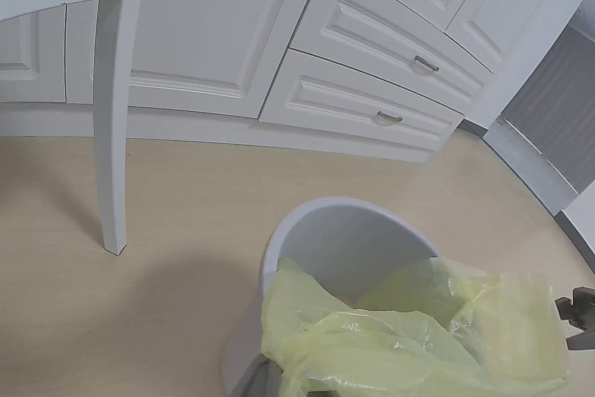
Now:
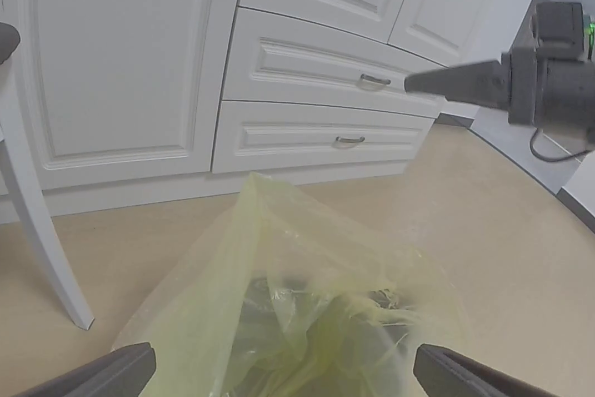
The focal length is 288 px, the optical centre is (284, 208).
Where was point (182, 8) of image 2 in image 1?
out of view
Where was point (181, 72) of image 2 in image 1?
[259, 10]
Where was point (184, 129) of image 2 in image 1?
[245, 68]
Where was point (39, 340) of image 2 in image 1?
[60, 260]
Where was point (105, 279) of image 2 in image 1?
[140, 206]
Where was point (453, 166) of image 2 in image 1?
[466, 168]
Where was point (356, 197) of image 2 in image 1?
[383, 175]
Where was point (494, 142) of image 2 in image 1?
[503, 155]
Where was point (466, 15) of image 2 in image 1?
[515, 25]
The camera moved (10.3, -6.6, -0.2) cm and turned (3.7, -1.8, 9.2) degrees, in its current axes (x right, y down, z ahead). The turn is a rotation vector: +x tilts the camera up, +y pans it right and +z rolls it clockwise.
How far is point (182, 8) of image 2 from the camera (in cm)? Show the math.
Match in image 1: out of view, so can't triangulate
Depth by eye ≈ 40.1 cm
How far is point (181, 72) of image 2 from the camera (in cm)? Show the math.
Match in image 1: (259, 10)
Lens distortion: too large to triangulate
Depth by eye ≈ 47.7 cm
